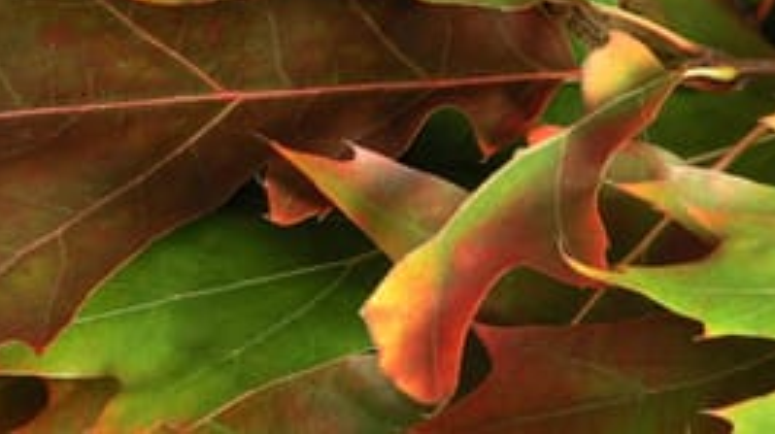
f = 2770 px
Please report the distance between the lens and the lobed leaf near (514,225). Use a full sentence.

Along the camera's viewing axis, the lobed leaf near (514,225) is 0.458 metres out.

